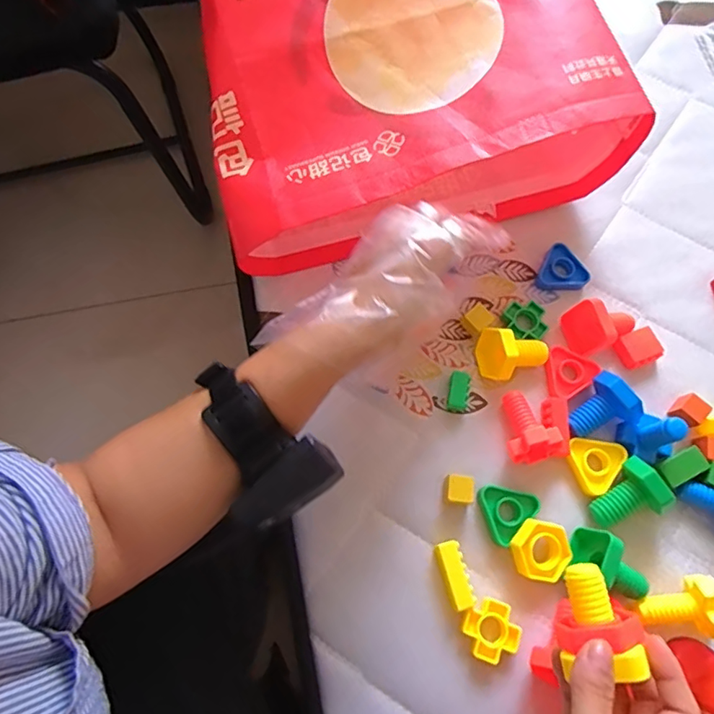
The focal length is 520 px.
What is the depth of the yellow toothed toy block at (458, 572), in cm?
40.0
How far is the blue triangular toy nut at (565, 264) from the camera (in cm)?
49.6
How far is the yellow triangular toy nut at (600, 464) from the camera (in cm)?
43.6
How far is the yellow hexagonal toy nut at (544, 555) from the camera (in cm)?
40.5
